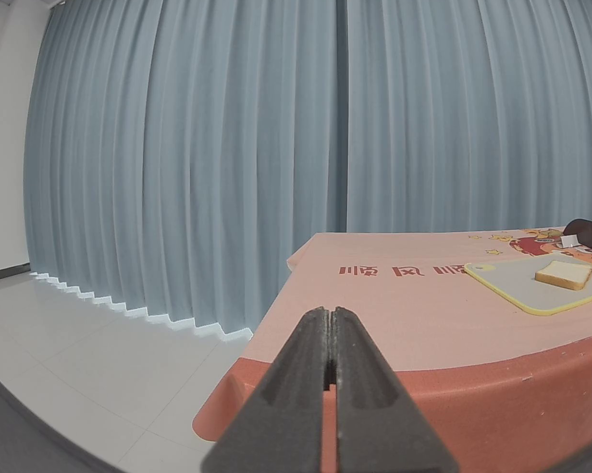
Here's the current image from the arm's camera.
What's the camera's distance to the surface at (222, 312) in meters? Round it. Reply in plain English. The depth is 1.5 meters.
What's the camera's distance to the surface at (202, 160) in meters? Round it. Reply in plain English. The depth is 1.3 meters.
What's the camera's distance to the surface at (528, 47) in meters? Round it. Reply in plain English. The depth is 0.8 meters.
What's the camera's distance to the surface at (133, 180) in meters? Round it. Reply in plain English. The depth is 1.4 meters.
